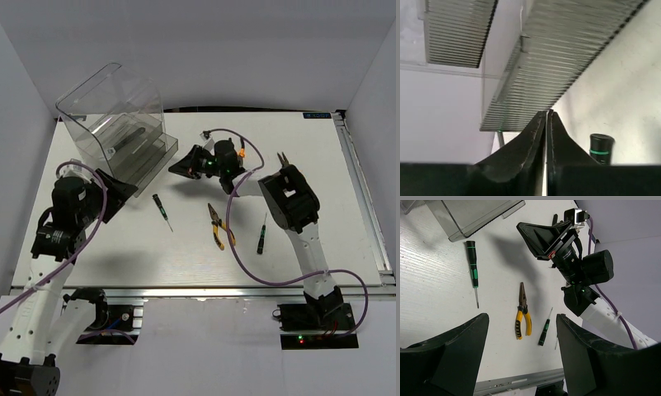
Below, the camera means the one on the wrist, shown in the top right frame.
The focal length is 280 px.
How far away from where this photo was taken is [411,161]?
30.47 inches

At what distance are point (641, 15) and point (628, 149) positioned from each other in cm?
10.6

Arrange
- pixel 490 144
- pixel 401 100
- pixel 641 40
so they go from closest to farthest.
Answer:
pixel 641 40
pixel 401 100
pixel 490 144

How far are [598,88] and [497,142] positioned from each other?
514 mm

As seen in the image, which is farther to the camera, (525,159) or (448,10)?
(448,10)

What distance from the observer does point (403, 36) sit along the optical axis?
59.7cm

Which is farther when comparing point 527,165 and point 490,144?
point 490,144

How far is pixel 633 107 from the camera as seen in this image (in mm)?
208

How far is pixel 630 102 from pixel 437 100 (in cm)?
56.9

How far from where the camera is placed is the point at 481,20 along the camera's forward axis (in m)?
0.231

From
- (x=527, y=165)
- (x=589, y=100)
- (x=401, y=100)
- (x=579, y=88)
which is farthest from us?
(x=401, y=100)

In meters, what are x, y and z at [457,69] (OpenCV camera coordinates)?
(-0.169, -0.068, 0.658)

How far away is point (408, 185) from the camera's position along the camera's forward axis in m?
0.034

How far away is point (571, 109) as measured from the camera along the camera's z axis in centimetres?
31.9

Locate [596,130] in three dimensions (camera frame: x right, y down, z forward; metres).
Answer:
(0.064, 0.031, 0.260)

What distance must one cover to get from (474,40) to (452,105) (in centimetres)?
47.9

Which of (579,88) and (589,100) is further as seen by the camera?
(579,88)

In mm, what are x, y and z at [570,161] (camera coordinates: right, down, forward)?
(12, 19, 82)

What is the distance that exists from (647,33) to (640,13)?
0.022m

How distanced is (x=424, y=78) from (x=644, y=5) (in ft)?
1.851

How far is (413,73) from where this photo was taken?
0.647 m

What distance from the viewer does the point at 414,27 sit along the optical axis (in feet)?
1.934

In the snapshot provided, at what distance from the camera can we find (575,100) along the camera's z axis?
31.3 centimetres
